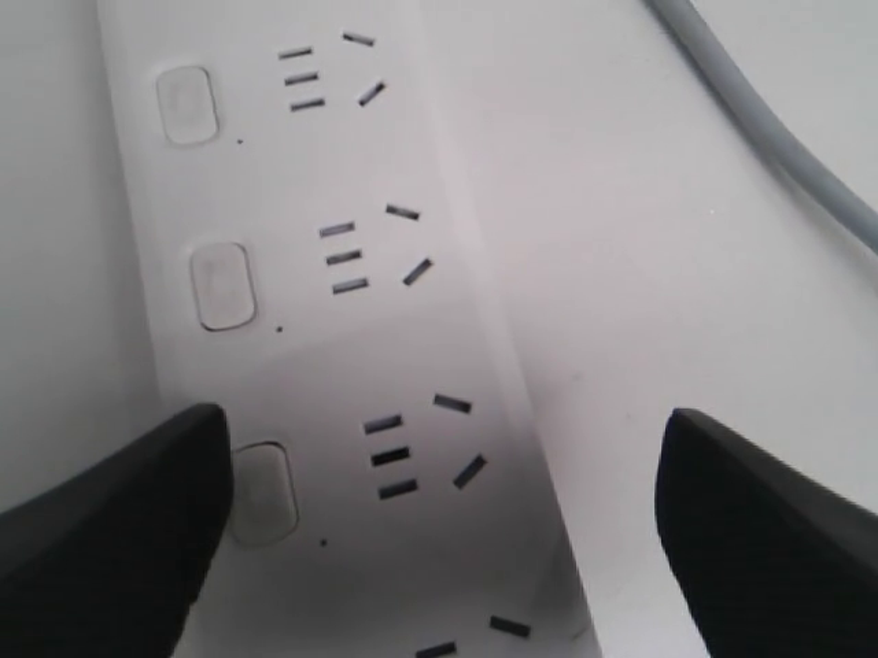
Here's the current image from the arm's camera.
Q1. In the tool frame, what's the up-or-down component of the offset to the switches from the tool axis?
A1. You need 0.8 cm down.

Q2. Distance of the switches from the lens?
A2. I'd estimate 13.3 cm.

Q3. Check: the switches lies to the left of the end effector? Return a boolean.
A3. True

